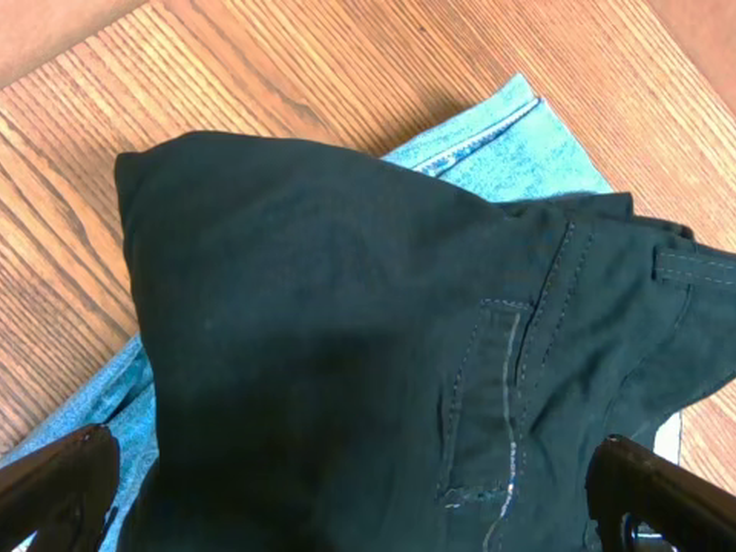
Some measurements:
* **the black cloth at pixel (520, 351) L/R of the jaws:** right
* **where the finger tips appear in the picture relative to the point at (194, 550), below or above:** above
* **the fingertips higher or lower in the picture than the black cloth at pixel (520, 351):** lower
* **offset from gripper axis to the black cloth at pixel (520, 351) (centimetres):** right: 5.9 and down: 3.0
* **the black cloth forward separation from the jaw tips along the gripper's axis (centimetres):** 7.8
